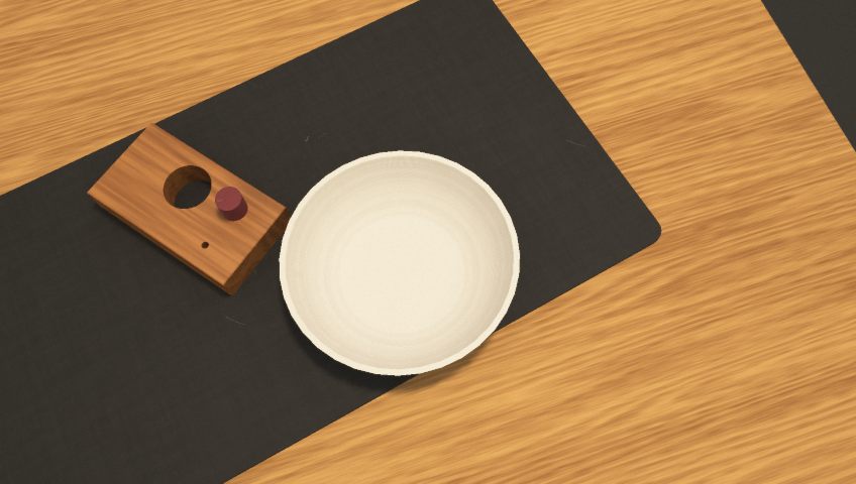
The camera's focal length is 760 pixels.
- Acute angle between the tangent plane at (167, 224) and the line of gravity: 90 degrees
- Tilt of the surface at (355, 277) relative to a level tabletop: 0 degrees
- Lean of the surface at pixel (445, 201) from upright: 49 degrees
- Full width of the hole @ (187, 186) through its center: 3 cm
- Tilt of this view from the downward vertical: 23 degrees
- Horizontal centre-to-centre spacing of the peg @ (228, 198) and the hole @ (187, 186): 3 cm
